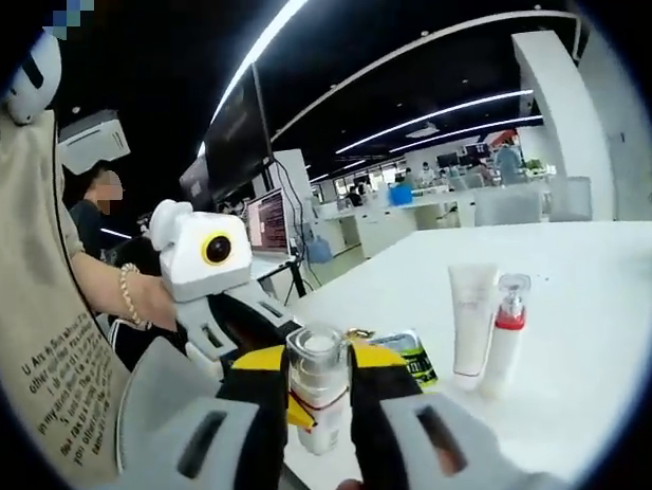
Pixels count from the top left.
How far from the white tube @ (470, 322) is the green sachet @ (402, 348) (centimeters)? 19
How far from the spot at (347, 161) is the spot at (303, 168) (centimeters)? 126
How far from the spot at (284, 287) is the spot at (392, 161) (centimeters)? 473
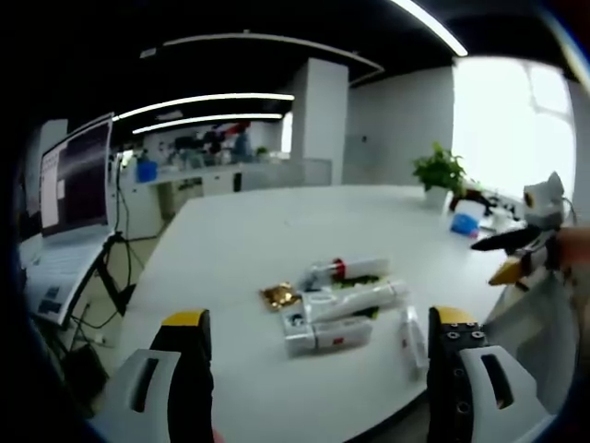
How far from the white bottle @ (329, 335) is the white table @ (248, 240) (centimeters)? 38
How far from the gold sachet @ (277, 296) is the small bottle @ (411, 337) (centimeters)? 23
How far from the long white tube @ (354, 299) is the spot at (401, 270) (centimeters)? 18
